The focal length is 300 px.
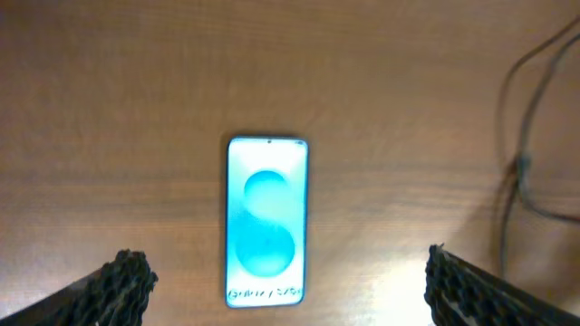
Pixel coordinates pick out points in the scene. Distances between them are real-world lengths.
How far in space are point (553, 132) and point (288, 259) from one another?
1.124 ft

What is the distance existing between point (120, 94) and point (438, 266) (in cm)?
27.6

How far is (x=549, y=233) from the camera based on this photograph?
1.137 feet

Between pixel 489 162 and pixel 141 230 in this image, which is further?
pixel 489 162

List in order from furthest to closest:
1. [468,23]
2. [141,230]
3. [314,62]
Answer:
[468,23] → [314,62] → [141,230]

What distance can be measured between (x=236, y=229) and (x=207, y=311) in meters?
0.09

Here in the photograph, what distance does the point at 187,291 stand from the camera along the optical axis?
0.28m

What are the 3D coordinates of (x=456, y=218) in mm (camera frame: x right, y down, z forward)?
(183, 61, 323)

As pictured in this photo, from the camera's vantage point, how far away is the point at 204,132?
0.898 feet

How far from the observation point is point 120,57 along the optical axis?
0.26 m

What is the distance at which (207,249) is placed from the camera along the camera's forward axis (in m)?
0.28

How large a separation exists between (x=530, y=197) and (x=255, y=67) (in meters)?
0.35

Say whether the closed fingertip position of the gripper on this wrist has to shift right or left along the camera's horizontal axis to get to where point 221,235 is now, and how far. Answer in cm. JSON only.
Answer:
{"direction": "left", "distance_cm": 6.5}

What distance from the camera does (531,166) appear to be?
1.112 feet

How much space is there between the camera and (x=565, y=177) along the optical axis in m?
0.35

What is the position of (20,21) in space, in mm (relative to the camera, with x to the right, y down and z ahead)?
(-227, -119, 245)

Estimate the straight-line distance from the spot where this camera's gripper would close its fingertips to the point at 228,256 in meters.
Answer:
0.19

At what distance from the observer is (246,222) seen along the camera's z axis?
274 mm

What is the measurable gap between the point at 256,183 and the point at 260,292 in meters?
0.10

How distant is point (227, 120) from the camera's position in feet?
0.91

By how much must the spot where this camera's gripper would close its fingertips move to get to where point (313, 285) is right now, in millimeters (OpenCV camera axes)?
(23, 90, 201)

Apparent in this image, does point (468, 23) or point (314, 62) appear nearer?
point (314, 62)

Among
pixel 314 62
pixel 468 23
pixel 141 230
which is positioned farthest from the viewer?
pixel 468 23

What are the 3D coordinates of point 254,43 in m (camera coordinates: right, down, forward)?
(-0.035, -0.115, 0.279)

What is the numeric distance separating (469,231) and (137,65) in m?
0.38

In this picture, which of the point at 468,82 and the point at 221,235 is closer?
the point at 221,235

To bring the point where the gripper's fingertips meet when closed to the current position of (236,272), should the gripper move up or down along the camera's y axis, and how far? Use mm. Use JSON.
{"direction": "down", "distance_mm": 67}
